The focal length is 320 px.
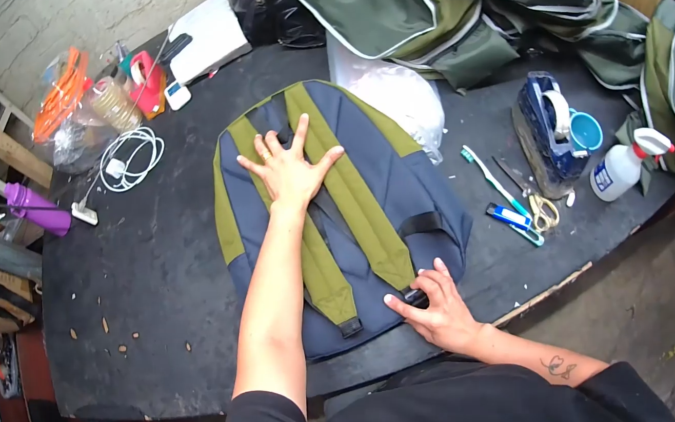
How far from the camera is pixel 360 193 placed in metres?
0.479

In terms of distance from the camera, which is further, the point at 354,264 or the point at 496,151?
the point at 496,151

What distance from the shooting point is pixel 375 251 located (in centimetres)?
45.7

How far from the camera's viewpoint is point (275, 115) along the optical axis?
0.528 m

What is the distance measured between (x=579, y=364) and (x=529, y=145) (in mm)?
386

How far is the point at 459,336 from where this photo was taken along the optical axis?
393mm

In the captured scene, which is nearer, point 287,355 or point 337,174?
point 287,355

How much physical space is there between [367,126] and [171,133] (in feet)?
1.669

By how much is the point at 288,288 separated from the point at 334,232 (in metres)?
0.130

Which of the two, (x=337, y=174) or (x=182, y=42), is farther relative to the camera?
(x=182, y=42)

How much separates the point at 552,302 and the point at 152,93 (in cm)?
167.0

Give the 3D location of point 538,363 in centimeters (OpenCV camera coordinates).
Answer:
(26.1, 20.5, 31.7)

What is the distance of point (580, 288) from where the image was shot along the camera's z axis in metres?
1.076

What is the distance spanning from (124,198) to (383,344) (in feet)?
2.204

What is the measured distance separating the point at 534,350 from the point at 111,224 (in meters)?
0.886

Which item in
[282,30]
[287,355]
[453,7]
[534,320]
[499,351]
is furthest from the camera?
[534,320]

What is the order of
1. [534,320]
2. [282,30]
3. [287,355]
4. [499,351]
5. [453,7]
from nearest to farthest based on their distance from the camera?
[287,355]
[499,351]
[453,7]
[282,30]
[534,320]

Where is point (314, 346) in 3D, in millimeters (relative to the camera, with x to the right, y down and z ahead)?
(-33, 199, 433)

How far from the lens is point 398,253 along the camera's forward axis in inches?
17.64

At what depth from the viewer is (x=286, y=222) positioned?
1.410ft

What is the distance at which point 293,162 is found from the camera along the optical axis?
1.589 feet

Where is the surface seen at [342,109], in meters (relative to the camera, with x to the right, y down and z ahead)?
(0.008, -0.171, 0.515)

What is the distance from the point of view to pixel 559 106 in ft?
1.320
